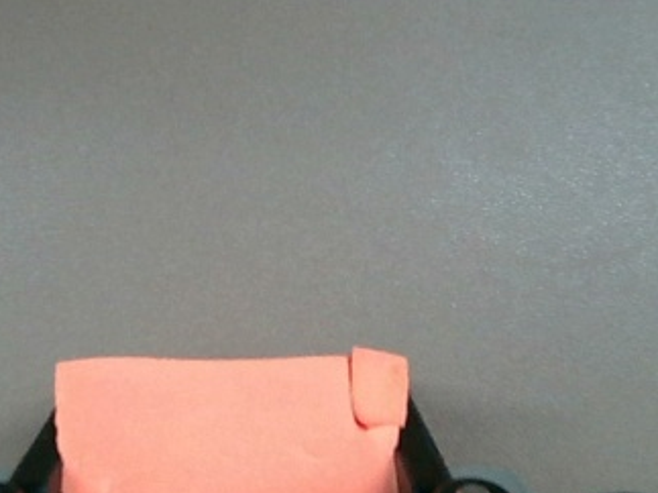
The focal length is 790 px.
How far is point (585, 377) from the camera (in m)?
0.201
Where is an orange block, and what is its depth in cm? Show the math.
Location: (231, 483)
Opposite edges: (64, 482), (396, 482)
Size in pixels = 396 − 64 = 332 px
Physical size ≈ 5.4 cm
Depth = focal length × physical size / size in pixels = 790 × 5.4 / 332 = 12.8 cm
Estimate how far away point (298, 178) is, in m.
0.213
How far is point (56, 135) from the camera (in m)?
0.215
